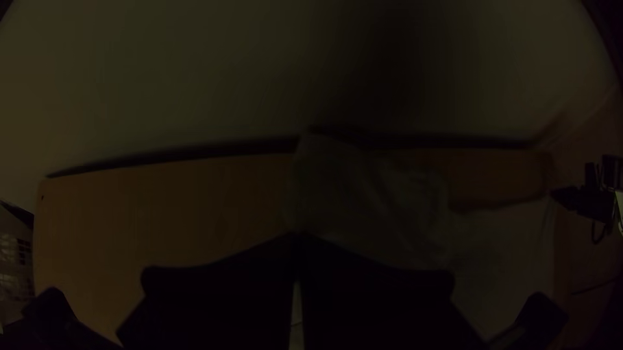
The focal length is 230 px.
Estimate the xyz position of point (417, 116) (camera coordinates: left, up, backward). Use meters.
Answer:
(-0.144, 0.073, -0.235)

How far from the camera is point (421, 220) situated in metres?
0.21

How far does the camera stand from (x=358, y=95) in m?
0.20

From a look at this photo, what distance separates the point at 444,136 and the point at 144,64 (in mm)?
368

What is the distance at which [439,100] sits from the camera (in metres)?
0.21

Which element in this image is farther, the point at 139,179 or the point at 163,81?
the point at 139,179

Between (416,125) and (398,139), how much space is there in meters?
0.03

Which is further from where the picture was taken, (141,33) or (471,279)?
(471,279)

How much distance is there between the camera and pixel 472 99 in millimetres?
205

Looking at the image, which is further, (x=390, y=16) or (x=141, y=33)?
(x=390, y=16)

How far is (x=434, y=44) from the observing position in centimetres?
13.8

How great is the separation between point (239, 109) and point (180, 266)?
0.16 m

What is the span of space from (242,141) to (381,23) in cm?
18.2

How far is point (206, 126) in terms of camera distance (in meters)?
0.21

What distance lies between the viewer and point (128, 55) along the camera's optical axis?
108 mm

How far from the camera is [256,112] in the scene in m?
0.20

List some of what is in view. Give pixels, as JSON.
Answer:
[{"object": "t-shirt", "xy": [376, 207]}]

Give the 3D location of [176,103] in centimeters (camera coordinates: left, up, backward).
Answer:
(10.5, 6.5, -16.8)
